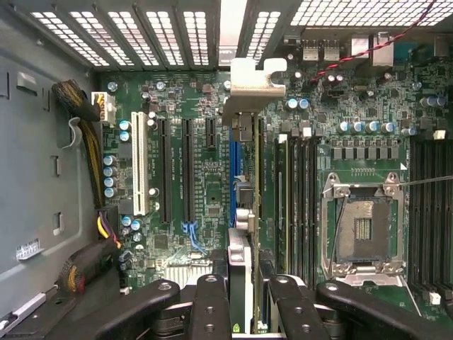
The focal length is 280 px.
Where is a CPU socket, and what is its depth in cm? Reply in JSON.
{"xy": [362, 231], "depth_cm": 25.2}
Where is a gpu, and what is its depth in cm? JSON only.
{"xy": [241, 248], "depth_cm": 14.2}
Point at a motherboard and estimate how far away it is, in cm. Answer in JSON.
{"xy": [184, 234], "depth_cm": 24.7}
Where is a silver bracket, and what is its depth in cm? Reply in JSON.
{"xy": [253, 82], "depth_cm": 11.6}
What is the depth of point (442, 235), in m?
0.254
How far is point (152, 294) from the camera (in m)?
0.095
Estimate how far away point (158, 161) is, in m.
0.244
